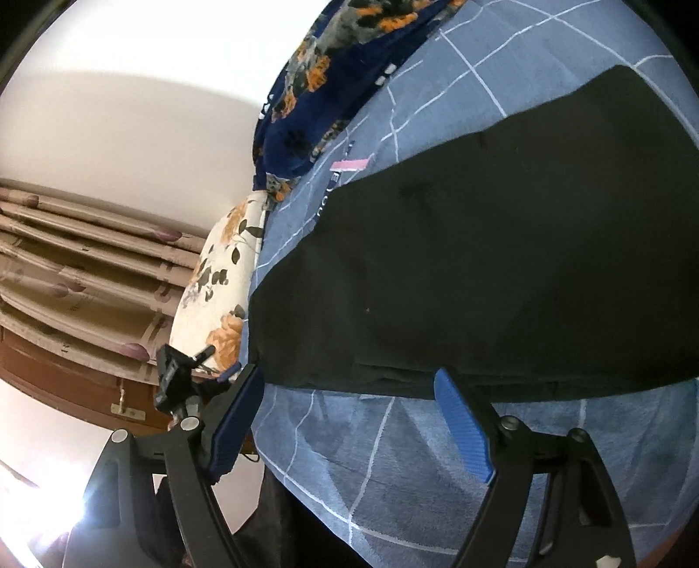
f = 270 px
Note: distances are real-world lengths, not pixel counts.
how far between the spot at pixel (x=367, y=145) and the spot at pixel (x=260, y=140)
Say it as you would aloud.
Four hundred thirty-nine millimetres
Camera-to-spot at pixel (x=477, y=122) range? Say it as you would aloud.
One hundred sixty-three millimetres
Does the spot at pixel (x=367, y=145) lie beyond 470 millimetres of the camera? Write 1 for yes and 0 for no.
0
How much distance separates the camera from the spot at pixel (x=462, y=140)? Say it as you would aloud.
One hundred sixty-three millimetres
Say the depth of the spot at pixel (x=174, y=289). Say it as you would aloud.
Nine hundred eighty-two millimetres
Which is the closer of the two, the spot at pixel (x=260, y=140) or the spot at pixel (x=195, y=190)?
The spot at pixel (x=260, y=140)
